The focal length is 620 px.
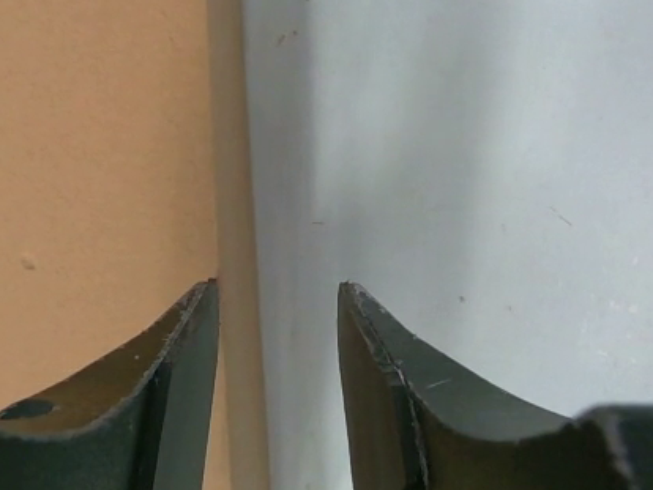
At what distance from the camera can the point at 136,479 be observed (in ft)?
0.230

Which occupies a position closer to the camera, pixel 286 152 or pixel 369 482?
pixel 369 482

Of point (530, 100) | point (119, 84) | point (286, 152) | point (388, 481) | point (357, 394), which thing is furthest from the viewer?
point (286, 152)

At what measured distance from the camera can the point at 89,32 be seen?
0.155 meters

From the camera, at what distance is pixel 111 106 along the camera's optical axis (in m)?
0.158

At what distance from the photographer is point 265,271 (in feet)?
0.710

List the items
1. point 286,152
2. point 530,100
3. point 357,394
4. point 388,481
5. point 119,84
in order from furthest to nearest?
point 286,152, point 530,100, point 119,84, point 357,394, point 388,481

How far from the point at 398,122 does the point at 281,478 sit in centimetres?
13.3

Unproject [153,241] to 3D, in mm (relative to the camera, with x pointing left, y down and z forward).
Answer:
(47, -1, 164)

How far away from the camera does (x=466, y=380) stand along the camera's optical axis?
0.293 ft

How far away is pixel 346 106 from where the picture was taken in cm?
20.4

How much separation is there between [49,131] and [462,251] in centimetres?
12.8

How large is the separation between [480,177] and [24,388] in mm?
149

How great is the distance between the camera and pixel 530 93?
0.621 feet

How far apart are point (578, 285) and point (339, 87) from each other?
0.097 m

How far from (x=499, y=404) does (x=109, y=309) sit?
0.389 ft

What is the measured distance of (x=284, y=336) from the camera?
218mm

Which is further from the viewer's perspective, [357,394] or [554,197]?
[554,197]

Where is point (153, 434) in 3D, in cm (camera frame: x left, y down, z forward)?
(2.2, 2.4, 7.6)

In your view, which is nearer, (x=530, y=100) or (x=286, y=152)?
(x=530, y=100)

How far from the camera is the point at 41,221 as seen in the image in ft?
0.533

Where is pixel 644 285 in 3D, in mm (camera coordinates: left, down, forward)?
(-93, 12, 188)

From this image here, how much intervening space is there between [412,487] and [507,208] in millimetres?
140
